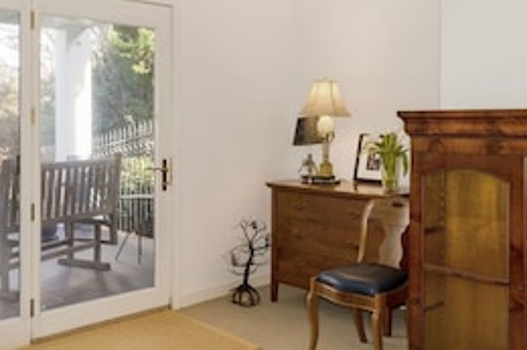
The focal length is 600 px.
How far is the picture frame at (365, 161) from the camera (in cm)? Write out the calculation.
Opposite edges: (370, 133), (367, 182)
Real span ≈ 35.8 cm
Span in pixels = sqrt((370 - 367)^2 + (182 - 133)^2) = 49 px
Distance = focal length * real span / span in pixels = 600 * 35.8 / 49 = 438.4 cm
